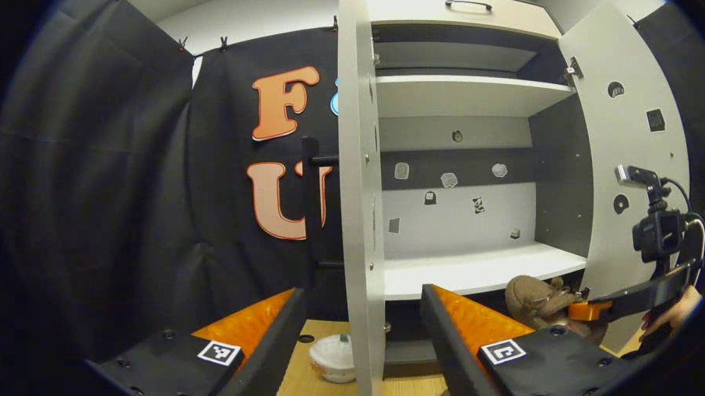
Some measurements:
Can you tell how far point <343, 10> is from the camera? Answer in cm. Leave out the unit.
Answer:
17.5
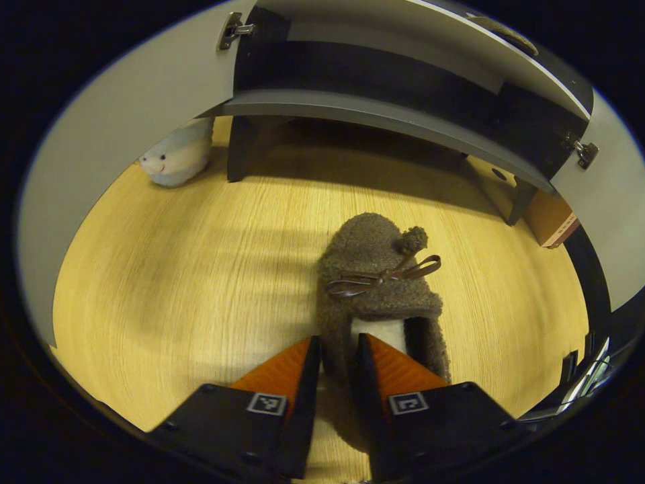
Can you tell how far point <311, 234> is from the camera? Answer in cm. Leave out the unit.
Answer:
24.2
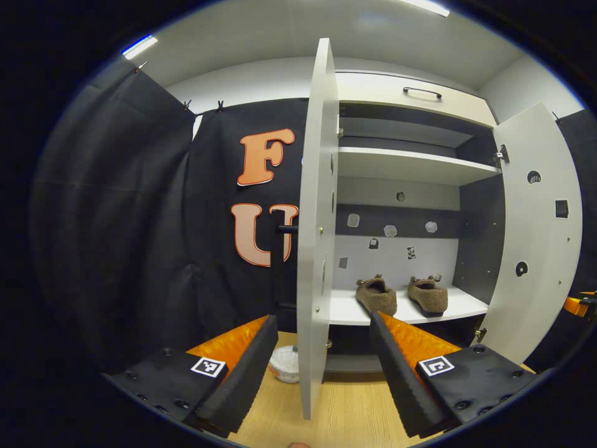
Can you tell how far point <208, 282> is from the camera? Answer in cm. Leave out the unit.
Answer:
86.6
